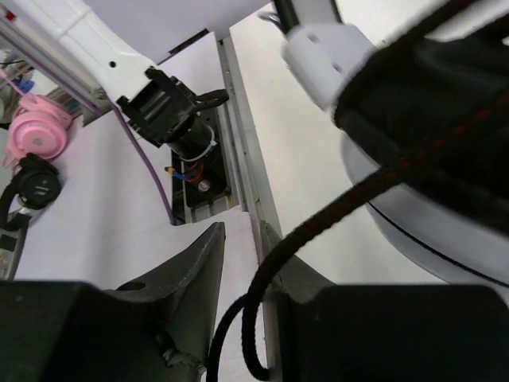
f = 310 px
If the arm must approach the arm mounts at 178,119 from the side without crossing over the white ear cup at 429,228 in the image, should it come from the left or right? left
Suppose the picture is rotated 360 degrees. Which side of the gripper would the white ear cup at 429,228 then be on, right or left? right
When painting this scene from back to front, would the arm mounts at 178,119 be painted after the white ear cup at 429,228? no
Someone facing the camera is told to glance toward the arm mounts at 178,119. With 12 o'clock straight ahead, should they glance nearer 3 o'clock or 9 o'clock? 3 o'clock
